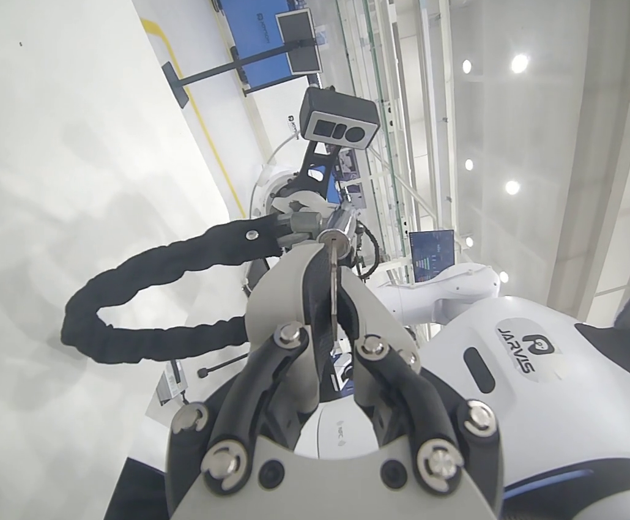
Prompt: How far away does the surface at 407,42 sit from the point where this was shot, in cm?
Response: Its depth is about 444.5 cm.

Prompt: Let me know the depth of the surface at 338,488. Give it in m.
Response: Somewhere near 0.055 m.

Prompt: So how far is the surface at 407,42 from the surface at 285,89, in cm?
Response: Best guess: 226.8 cm.

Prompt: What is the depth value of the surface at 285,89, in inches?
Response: It's 150.8 in away.

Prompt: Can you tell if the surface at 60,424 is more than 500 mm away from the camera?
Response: No

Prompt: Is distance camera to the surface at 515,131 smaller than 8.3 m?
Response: Yes

